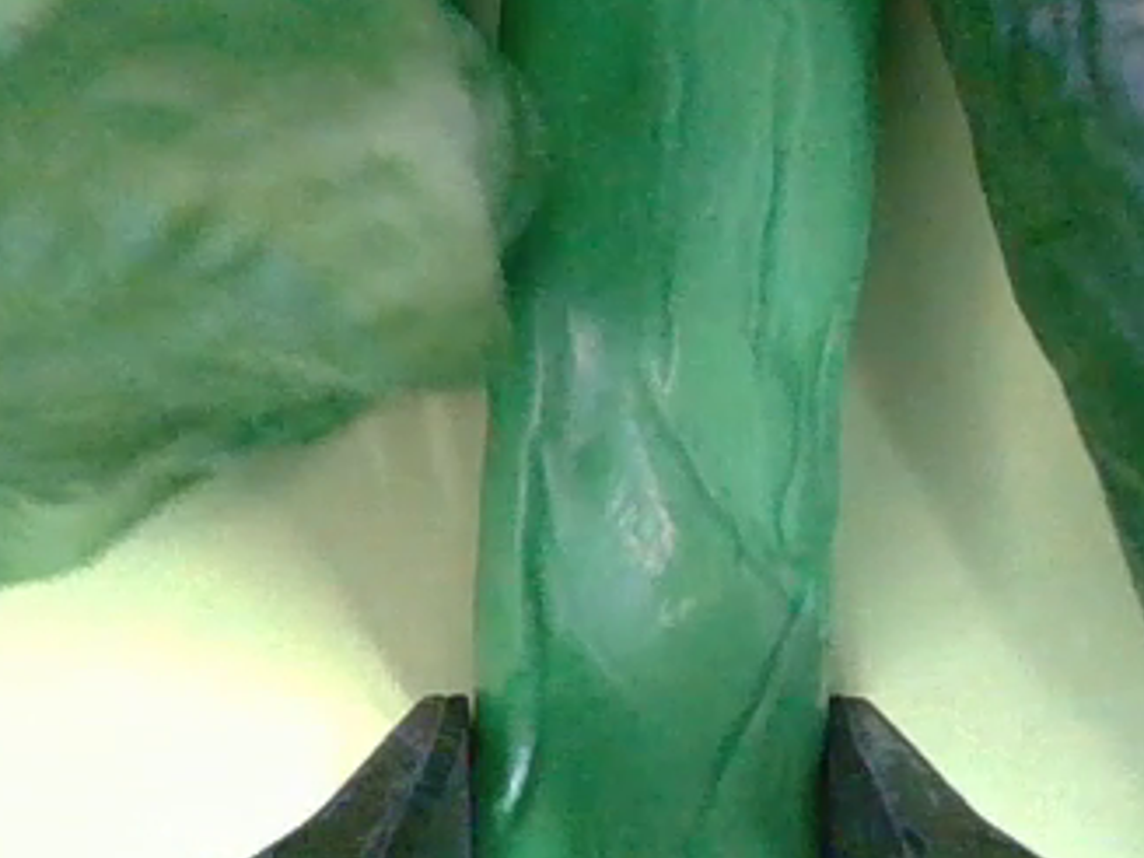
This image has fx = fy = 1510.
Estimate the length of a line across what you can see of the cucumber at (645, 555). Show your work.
Physical size ≈ 2.7 cm
Opposite edges: (484, 549), (827, 563)
Apparent size = sqrt((827 - 484)^2 + (563 - 549)^2) = 343 px
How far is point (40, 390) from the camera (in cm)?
9.2
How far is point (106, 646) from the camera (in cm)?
15.5
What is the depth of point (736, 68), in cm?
10.8
